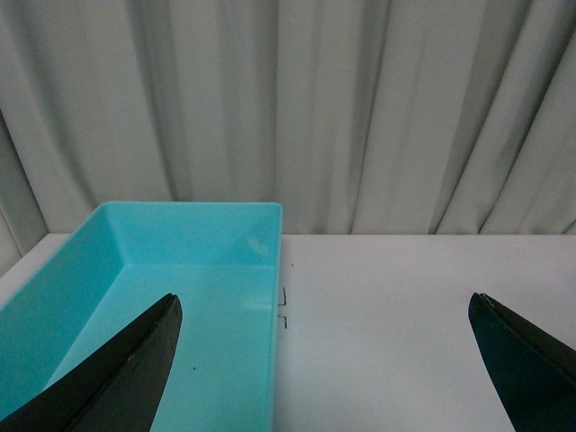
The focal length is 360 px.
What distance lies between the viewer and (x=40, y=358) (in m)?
0.35

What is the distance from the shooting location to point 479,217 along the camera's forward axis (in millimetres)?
593

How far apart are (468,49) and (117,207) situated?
483 millimetres

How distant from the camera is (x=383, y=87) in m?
0.45

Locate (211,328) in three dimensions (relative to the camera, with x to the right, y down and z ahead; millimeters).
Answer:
(-90, 125, 421)

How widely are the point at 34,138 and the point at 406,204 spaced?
54.6 cm

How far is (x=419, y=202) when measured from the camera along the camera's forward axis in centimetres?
55.9

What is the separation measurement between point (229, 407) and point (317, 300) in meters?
0.18

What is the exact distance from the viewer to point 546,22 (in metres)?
0.41

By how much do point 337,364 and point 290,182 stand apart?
26.7 centimetres

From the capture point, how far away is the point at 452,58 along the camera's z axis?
0.43 meters

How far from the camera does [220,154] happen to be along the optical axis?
505mm

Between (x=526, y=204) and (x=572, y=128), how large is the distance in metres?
0.13

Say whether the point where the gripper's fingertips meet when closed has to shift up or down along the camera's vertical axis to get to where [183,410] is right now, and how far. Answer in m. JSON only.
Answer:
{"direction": "down", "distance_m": 0.157}

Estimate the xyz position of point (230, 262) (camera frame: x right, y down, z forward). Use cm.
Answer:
(-8.2, 5.9, 51.6)

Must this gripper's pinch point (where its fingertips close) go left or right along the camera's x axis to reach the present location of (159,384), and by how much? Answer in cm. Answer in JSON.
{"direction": "left", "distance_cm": 4.0}

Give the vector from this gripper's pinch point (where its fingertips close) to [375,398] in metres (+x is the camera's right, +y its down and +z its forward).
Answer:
(0.078, 0.154, 0.252)

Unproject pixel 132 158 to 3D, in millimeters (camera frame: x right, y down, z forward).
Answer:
(-218, -88, 502)

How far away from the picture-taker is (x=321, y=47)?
42.9 cm

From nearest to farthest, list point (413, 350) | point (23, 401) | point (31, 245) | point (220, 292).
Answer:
point (23, 401)
point (413, 350)
point (220, 292)
point (31, 245)

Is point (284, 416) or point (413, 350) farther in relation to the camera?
point (413, 350)

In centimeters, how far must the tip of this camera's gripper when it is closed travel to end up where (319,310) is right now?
36.4

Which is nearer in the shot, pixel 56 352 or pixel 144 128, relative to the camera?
pixel 56 352

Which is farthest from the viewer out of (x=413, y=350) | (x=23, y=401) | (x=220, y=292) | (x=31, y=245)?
(x=31, y=245)

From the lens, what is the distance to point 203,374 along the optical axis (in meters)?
0.37

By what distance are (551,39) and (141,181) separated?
0.57 meters

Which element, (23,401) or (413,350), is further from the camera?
(413,350)
